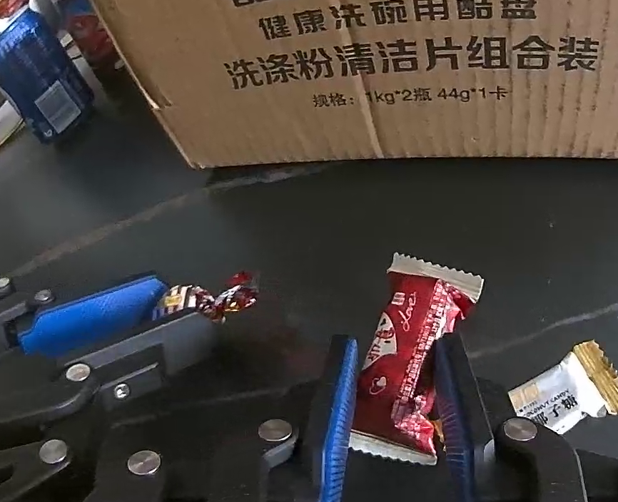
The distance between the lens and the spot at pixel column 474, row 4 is 4.4 in.
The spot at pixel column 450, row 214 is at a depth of 6.5 in.
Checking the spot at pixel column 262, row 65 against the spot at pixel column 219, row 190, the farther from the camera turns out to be the spot at pixel column 219, row 190.
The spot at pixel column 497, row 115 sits 5.7 in from the camera.
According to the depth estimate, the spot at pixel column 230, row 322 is 6.8 in from the camera.
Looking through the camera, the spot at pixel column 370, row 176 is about 7.4 in away.
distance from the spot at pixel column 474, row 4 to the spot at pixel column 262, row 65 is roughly 3.1 in
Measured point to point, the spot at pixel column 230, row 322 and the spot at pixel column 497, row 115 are 5.1 in apart.
